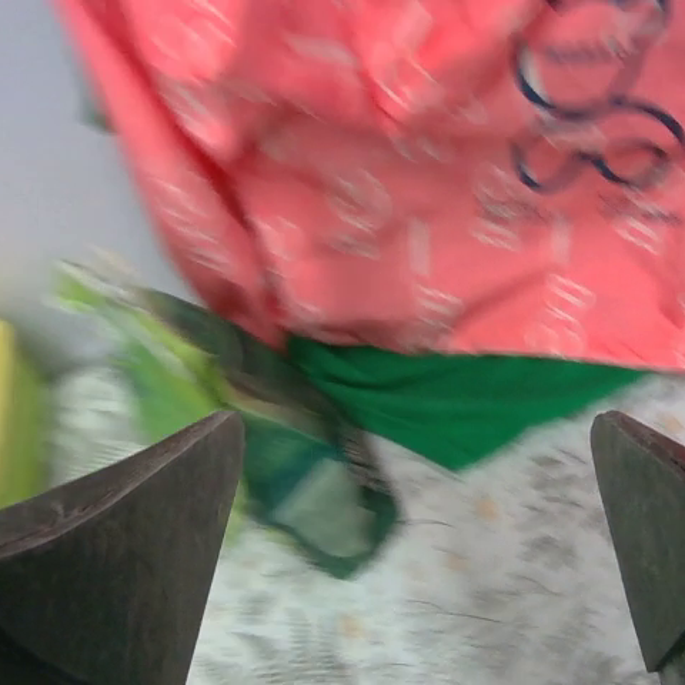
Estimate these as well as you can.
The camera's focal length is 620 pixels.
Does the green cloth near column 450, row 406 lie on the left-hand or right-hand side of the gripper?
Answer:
right
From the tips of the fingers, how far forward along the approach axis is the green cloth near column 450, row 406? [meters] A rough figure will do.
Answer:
0.17 meters
